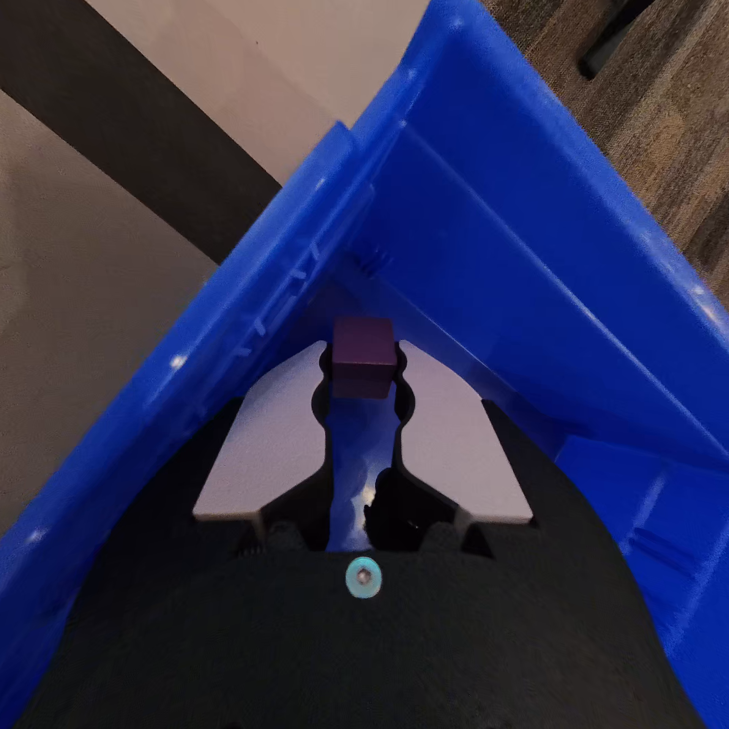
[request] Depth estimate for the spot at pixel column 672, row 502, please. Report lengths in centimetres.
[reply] 14.5 centimetres.
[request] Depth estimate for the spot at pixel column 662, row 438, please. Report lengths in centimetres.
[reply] 14.2 centimetres.
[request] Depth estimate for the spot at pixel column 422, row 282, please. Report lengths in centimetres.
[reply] 14.1 centimetres.
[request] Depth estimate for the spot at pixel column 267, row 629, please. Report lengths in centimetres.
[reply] 4.4 centimetres.
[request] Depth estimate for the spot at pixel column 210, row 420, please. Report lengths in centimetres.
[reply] 8.4 centimetres.
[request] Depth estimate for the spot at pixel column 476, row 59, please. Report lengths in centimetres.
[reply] 6.0 centimetres.
